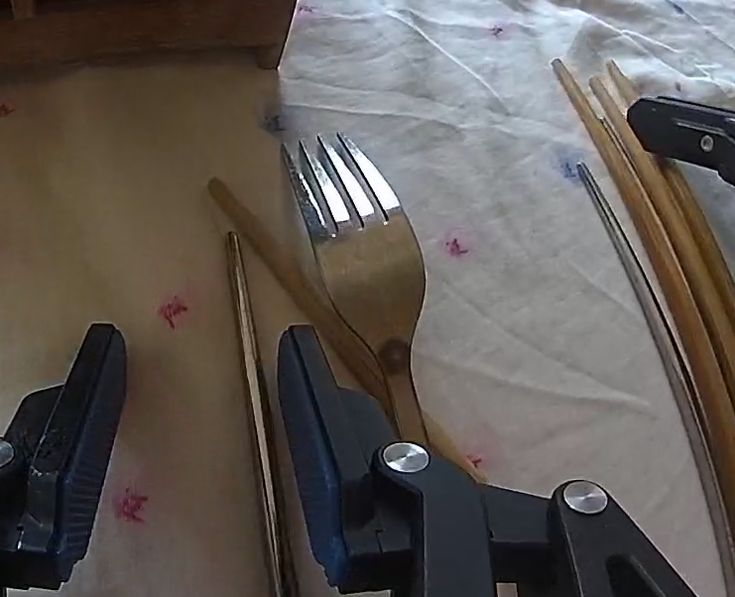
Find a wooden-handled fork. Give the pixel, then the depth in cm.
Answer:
(353,231), 13.9 cm

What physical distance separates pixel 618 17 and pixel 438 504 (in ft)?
0.819

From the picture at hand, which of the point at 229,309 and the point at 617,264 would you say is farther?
the point at 617,264

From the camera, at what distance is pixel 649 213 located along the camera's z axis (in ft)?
0.625

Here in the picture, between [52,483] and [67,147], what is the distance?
9.4cm

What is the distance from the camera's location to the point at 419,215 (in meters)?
0.162

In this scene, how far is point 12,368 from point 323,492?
72 millimetres

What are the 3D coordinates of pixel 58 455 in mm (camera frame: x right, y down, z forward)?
(-43, 24, 79)

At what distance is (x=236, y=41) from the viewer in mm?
155

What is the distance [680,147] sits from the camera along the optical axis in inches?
7.48

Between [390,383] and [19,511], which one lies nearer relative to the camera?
[19,511]

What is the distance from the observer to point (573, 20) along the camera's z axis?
0.760 feet

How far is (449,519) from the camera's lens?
79 millimetres

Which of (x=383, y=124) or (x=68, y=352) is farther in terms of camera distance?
(x=383, y=124)

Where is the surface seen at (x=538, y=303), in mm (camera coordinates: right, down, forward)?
(47, 3, 163)

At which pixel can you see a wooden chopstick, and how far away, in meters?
(284, 260), 0.142 meters

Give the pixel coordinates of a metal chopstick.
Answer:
[260, 411]

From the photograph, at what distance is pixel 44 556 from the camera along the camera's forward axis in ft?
0.217

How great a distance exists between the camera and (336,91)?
0.562ft

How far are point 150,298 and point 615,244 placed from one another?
138mm
